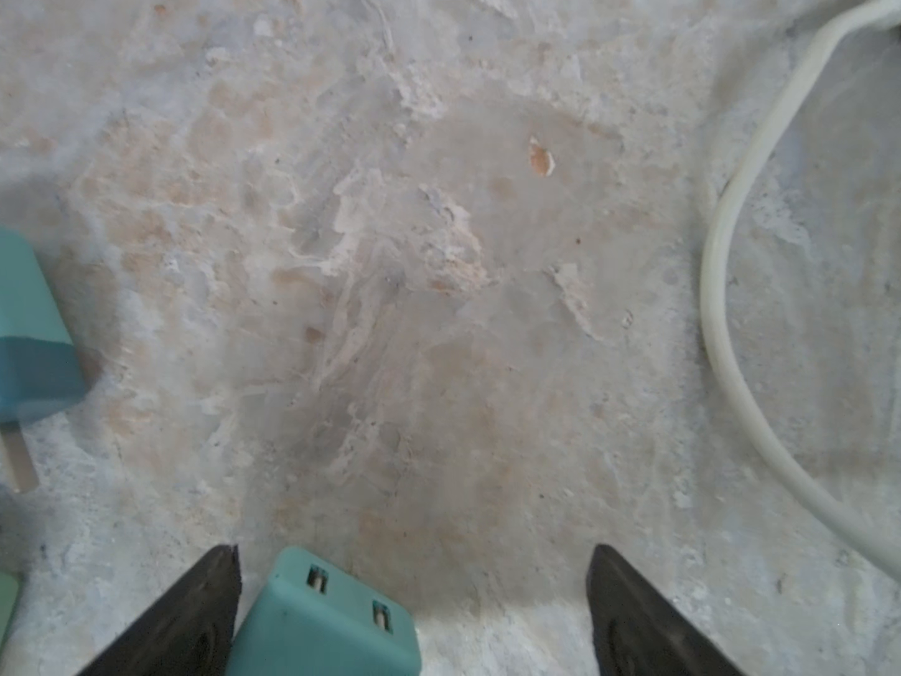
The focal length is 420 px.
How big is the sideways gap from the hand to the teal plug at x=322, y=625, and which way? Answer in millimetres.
left by 16 mm
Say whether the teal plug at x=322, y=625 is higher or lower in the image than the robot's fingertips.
lower
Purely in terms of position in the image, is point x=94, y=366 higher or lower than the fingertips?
higher
